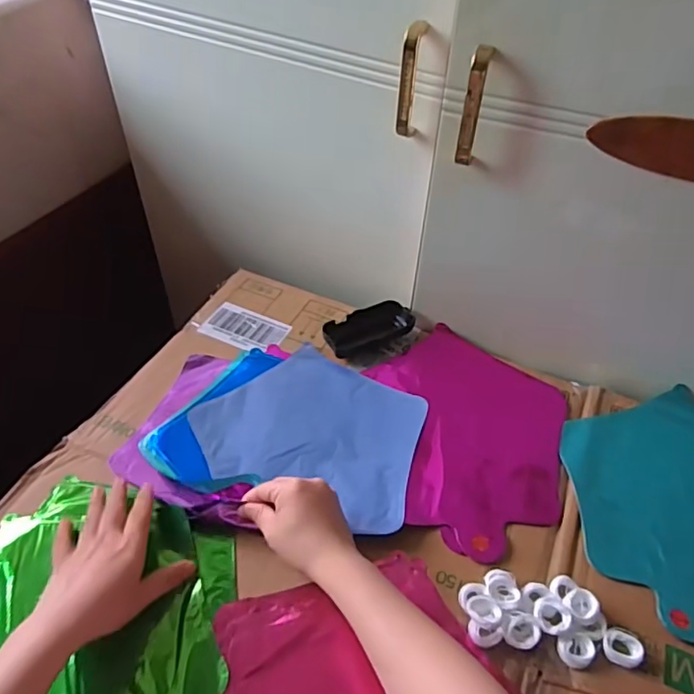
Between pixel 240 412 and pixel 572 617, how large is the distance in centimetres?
36.8

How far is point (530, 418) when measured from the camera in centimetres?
63.4

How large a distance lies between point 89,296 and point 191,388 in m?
0.519

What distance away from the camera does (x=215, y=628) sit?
1.520ft

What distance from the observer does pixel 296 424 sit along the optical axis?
2.006ft

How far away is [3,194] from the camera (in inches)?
35.09

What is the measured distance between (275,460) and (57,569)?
0.211m

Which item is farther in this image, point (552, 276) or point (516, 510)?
point (552, 276)

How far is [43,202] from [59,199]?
0.086 ft

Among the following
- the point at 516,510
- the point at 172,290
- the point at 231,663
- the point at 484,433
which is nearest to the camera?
the point at 231,663

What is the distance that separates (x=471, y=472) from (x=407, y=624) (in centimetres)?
22.4

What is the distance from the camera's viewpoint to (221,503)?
513mm

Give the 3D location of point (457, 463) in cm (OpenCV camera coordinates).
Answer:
(11.3, 12.0, 58.7)

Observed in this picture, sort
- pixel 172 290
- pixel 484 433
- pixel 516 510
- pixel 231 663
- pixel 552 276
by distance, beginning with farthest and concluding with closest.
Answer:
pixel 172 290, pixel 552 276, pixel 484 433, pixel 516 510, pixel 231 663

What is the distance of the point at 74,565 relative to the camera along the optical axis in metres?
0.450

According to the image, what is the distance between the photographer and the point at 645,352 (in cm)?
76.2

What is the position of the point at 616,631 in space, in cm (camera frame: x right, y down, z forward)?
(22.3, 23.6, 47.2)

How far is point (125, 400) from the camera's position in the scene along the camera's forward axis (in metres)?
0.634

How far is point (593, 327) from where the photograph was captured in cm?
69.4

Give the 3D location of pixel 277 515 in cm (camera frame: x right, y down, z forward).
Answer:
(-5.8, 14.0, 47.2)

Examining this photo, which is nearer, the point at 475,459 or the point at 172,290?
the point at 475,459

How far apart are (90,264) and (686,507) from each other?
3.202ft

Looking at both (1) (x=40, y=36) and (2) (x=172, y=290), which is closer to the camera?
(1) (x=40, y=36)
